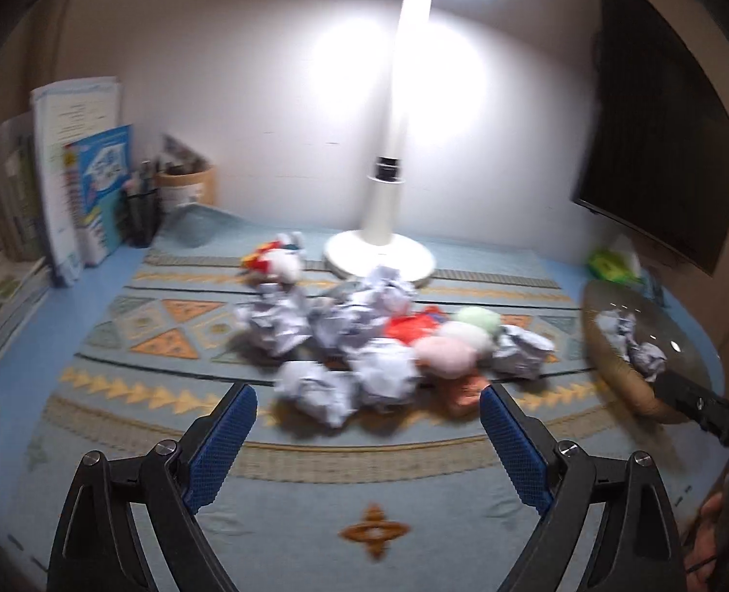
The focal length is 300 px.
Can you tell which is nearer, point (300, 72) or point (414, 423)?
point (414, 423)

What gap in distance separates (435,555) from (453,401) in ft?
0.416

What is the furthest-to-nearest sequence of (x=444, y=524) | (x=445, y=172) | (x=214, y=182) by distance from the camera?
(x=445, y=172)
(x=214, y=182)
(x=444, y=524)

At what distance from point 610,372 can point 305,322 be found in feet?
1.082

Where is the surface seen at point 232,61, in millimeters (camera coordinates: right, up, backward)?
(-204, 366, -324)

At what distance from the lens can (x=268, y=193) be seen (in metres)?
0.454

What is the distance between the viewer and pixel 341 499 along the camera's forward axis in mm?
167

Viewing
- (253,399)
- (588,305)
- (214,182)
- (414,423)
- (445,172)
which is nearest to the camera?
(253,399)

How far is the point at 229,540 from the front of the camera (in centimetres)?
12.7

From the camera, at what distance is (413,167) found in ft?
1.484

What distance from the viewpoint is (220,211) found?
0.411 m

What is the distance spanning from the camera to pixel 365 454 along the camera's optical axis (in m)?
0.199

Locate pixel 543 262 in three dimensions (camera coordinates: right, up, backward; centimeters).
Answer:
(37.4, 7.1, -54.1)

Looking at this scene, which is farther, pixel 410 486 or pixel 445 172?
pixel 445 172

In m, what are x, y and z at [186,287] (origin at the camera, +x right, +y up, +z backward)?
(-0.226, 0.012, -0.331)

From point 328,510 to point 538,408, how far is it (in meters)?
0.217

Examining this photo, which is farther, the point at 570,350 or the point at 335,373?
the point at 570,350

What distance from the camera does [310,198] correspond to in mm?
468

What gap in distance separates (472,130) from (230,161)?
15.76 inches

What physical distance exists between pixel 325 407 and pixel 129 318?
26.0 centimetres

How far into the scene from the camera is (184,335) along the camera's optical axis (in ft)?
0.874

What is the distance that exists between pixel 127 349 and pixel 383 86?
482mm

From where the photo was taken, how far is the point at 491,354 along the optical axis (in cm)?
27.5
